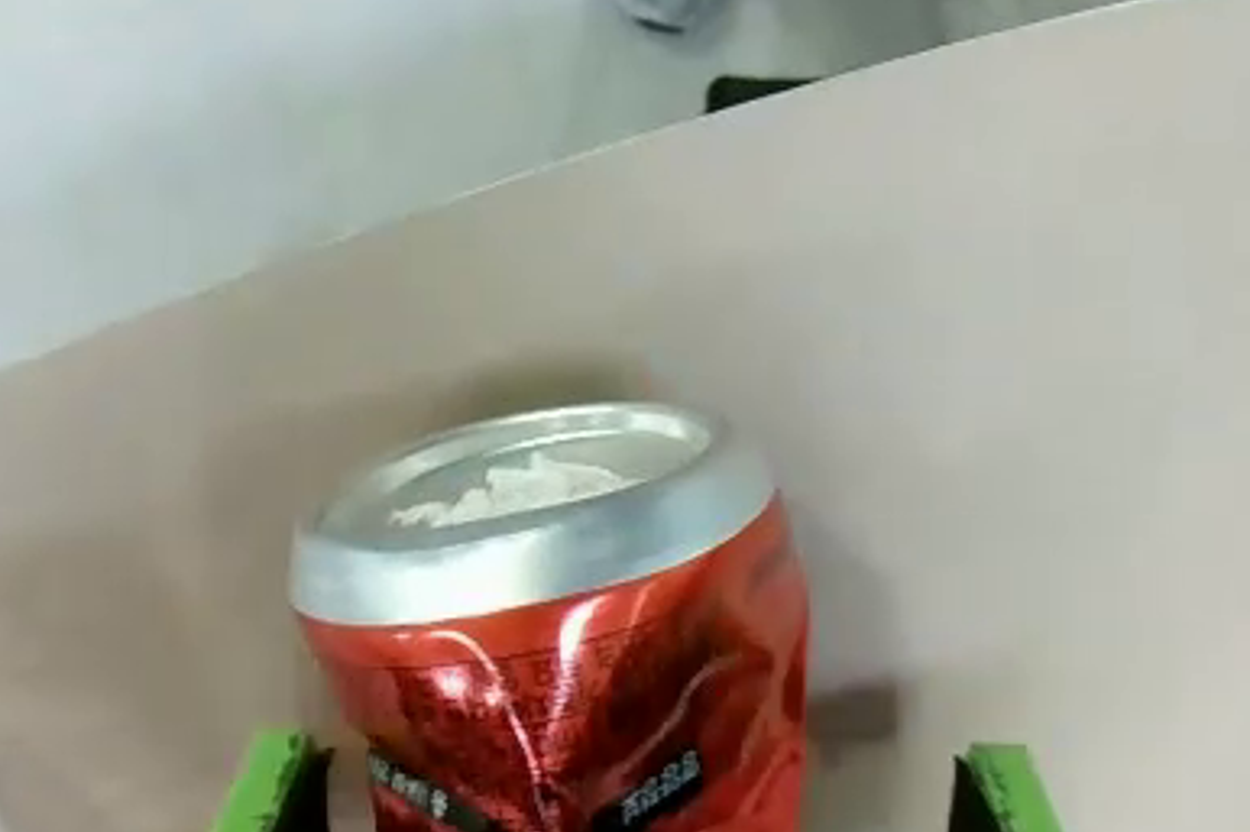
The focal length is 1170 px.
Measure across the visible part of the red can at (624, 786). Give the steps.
Physical span ≈ 4.5 cm
Edges: (372, 797), (799, 779)
Span in the image = √((799 − 372)² + (797 − 779)²) = 427 px
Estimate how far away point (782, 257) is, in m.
0.143
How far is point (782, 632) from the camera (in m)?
0.117
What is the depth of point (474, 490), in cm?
11.6
